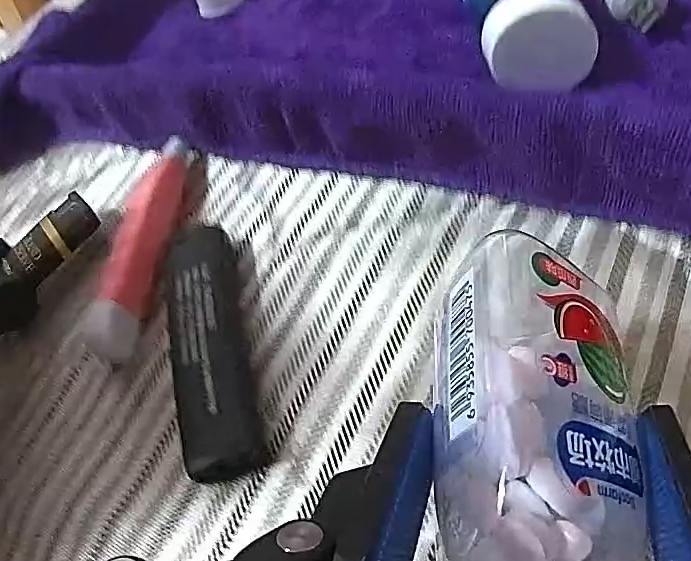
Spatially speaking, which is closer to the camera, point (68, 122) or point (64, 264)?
point (64, 264)

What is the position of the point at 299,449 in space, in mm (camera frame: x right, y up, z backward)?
(-12, -40, -145)

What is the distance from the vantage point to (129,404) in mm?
169

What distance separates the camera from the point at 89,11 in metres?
0.292

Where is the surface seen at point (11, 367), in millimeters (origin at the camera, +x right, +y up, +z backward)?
(-121, -30, -194)

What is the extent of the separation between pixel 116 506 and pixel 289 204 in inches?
4.17

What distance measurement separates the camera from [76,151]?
0.875 ft

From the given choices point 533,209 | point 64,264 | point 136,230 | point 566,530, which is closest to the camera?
point 566,530

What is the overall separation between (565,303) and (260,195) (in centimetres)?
13.0

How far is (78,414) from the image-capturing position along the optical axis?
6.80 inches

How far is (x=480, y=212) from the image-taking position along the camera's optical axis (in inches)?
6.79

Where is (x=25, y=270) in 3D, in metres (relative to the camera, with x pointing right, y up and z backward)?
(-0.116, 0.003, -0.198)

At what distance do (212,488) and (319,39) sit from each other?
0.607ft

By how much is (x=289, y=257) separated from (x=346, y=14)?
0.132 meters

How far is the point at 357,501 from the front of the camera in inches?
3.49

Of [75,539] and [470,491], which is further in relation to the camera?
[75,539]

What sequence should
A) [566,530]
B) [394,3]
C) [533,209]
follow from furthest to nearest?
[394,3] > [533,209] > [566,530]

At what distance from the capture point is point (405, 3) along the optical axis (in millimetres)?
250

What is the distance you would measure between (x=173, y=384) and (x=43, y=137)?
0.185 metres

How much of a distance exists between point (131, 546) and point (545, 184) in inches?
5.66

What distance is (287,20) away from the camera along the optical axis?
27.0 centimetres

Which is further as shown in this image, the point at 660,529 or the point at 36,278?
the point at 36,278

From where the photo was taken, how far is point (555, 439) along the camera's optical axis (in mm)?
84
